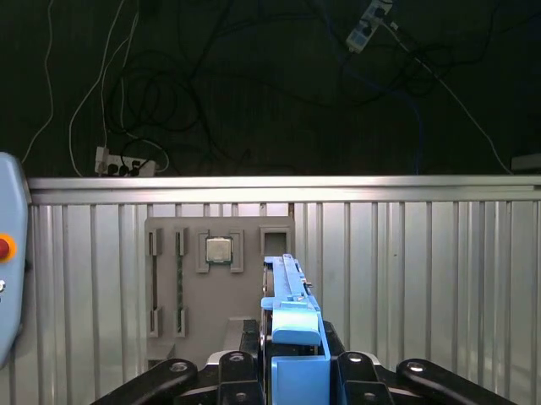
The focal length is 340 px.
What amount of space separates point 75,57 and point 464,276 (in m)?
1.492

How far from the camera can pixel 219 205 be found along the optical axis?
1.550 feet

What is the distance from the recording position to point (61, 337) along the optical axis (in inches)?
18.56

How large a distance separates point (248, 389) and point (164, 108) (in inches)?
53.15

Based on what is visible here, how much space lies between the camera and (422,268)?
0.483 metres

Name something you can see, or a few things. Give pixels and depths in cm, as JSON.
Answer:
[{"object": "disk", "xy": [292, 332], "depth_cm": 12.0}]

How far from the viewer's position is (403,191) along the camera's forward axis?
18.84 inches

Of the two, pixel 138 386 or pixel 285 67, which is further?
pixel 285 67

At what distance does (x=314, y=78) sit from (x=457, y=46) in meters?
0.587

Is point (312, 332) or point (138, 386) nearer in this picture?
point (138, 386)

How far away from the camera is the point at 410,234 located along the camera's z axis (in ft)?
1.580

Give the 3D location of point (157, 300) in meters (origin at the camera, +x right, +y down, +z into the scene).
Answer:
(-0.156, 0.130, 0.461)

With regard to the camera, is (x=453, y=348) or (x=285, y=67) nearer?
(x=453, y=348)

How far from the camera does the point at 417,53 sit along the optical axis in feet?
4.293

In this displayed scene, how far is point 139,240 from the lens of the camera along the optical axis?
47.2 centimetres

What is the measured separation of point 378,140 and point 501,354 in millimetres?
967

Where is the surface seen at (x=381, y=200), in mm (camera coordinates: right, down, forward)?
(159, -9, 479)

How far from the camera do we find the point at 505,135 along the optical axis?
1.333m
